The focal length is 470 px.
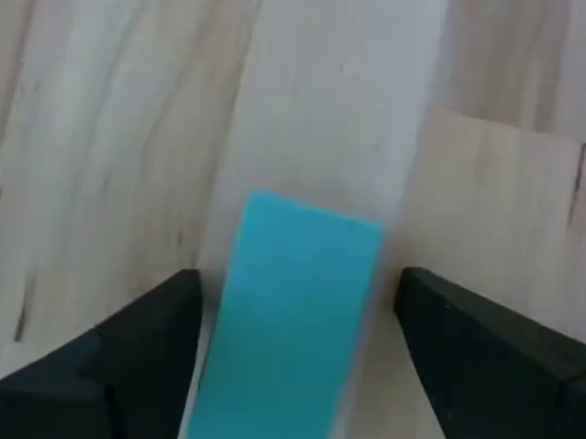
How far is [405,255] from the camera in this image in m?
0.08

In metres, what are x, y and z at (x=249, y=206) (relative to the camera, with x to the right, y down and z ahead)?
(-0.007, -0.002, 0.074)

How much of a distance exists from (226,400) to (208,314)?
1.4 centimetres

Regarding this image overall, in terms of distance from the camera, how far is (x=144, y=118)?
0.257 ft

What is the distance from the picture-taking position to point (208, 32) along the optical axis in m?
0.08

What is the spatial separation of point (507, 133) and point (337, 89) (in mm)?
30

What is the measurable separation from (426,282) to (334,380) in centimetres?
2.1

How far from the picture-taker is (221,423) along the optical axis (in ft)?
0.24

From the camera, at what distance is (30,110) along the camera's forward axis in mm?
77

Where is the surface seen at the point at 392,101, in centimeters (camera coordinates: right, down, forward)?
(1.7, -2.0, 8.0)

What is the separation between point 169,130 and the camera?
0.08 m

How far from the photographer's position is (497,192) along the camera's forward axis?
82 mm

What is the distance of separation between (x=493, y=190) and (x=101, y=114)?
0.07m

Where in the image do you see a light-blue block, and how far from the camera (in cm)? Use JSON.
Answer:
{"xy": [284, 323], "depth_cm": 7.5}

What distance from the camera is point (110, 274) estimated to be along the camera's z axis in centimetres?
7.9
